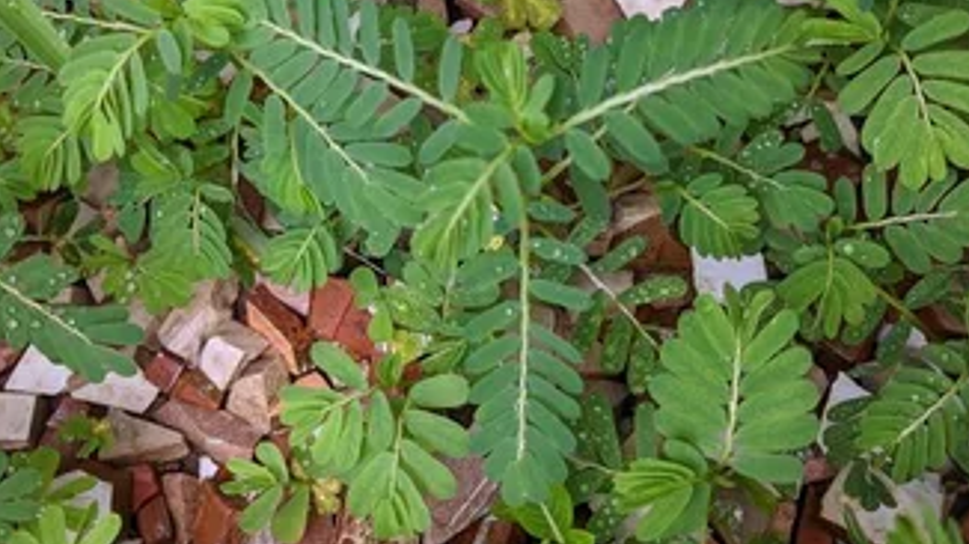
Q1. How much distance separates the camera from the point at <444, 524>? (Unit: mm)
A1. 503 millimetres.

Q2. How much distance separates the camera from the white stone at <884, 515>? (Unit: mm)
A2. 495 millimetres.

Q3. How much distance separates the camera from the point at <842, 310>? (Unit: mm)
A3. 478 millimetres.

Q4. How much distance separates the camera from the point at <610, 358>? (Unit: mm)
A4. 488 millimetres.

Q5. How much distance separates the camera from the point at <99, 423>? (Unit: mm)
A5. 517 millimetres.

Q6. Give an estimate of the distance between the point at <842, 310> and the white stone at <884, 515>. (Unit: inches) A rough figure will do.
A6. 2 inches.

